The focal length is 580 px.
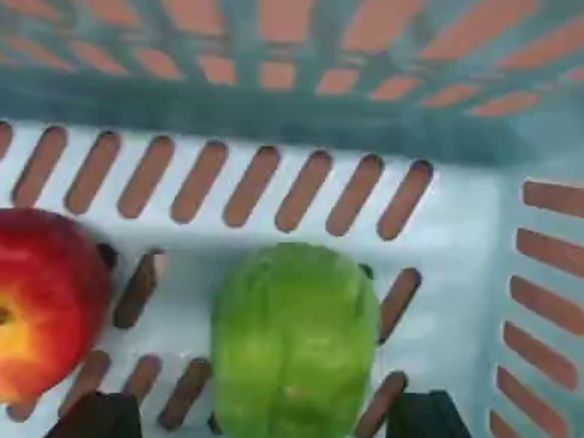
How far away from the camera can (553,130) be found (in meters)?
0.198

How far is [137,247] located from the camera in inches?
9.66

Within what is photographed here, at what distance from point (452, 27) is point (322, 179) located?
12.9 cm

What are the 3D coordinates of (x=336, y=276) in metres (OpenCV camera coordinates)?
(0.015, 0.020, 0.200)

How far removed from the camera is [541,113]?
7.60 inches

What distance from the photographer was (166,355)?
0.252 m

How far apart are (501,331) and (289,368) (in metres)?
0.104

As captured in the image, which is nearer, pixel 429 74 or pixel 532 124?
pixel 429 74

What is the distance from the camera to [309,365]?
7.17 inches

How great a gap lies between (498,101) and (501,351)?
0.348 feet

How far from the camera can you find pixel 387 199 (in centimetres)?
24.6

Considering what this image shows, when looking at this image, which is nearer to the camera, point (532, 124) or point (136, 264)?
point (532, 124)

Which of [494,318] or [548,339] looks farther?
[494,318]

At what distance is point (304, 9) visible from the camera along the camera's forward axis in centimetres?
11.6

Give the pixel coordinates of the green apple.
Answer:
(294,351)

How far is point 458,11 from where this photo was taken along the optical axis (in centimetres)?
10.9

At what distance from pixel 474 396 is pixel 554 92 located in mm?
143

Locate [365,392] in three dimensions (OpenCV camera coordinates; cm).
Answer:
(2.4, 5.8, 19.3)
